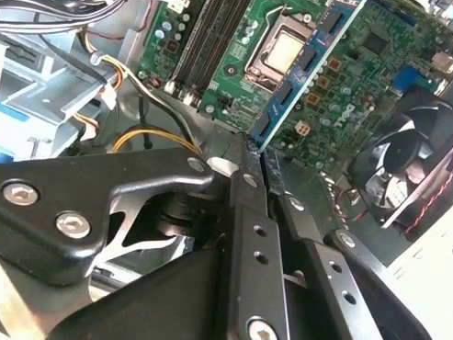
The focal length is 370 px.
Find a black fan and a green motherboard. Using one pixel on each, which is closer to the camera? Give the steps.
Black fan: at (396, 166), depth ≈ 27.6 cm
Green motherboard: at (394, 40), depth ≈ 32.7 cm
Comparison: 27.6 < 32.7
Closer to the camera: black fan
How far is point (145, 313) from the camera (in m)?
0.07
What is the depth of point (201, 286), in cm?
8.0
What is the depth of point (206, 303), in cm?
7.7
